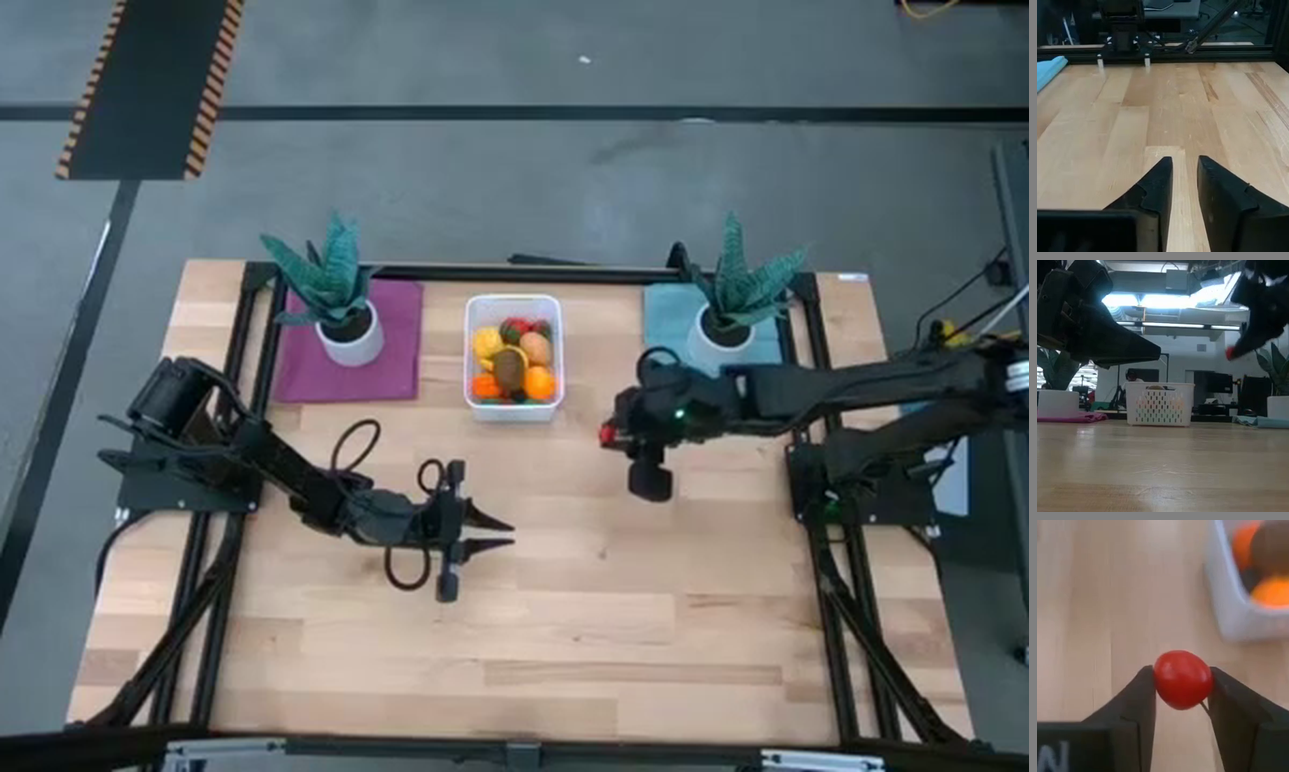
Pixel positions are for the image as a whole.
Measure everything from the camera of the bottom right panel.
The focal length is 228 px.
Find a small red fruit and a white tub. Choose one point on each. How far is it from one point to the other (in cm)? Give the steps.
Small red fruit: pixel (1182, 679), depth ≈ 9.3 cm
White tub: pixel (1271, 618), depth ≈ 18.6 cm
Difference in the image plane ≈ 9.1 cm
Depth difference = 18.6 - 9.3 = 9.3 cm
Distance = √(difference in the image plane² + depth difference²) = √(9.1² + 9.3²) = 13.0 cm
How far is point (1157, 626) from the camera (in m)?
0.260
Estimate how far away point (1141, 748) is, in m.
0.067
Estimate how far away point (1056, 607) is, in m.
0.259
